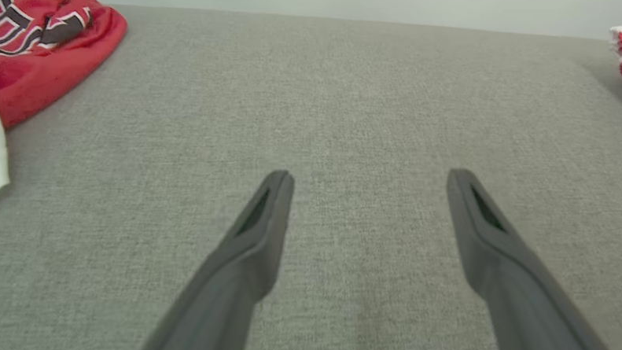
Find the distance between the point at 531,326 and the camera. Answer in inches. 2.5 inches
Which is at a greater distance from the camera, the point at 75,165 or the point at 113,14? The point at 113,14
how far the point at 75,165 from the point at 472,215
Answer in inches. 7.8 inches
Checking: how far is the point at 472,215 from my camera right now in inches? 3.3 inches
which of the point at 404,93 and the point at 156,203 does the camera see from farther away The point at 404,93
At what distance from the camera does the point at 379,180 appear in inches? 8.0 inches
I'm wondering how far the point at 113,14 is from the point at 379,180. Answer in inches. 10.2 inches
